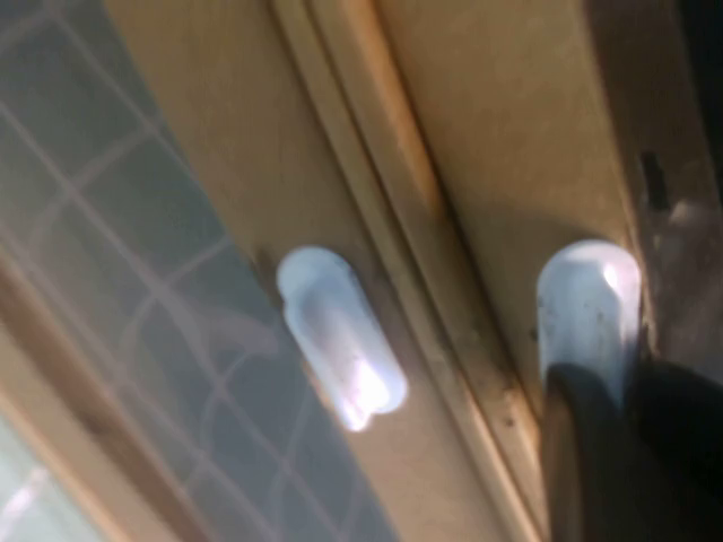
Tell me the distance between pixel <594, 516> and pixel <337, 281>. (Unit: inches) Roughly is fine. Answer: 2 inches
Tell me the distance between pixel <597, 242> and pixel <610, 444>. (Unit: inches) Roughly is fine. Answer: 1 inch
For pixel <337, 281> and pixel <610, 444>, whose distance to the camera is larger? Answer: pixel <337, 281>
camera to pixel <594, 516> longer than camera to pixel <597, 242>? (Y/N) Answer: N
